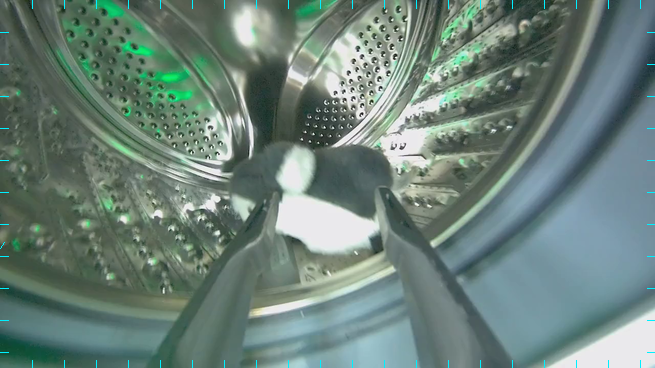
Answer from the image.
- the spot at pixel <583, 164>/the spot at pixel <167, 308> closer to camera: spot at pixel <583, 164>
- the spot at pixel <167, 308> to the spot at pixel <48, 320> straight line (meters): 0.06
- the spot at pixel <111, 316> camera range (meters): 0.13
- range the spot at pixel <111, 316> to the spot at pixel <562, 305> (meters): 0.24
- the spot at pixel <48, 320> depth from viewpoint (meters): 0.11
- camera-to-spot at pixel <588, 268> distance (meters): 0.12
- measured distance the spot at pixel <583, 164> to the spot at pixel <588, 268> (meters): 0.05
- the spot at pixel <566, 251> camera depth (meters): 0.13
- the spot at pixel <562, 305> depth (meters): 0.12
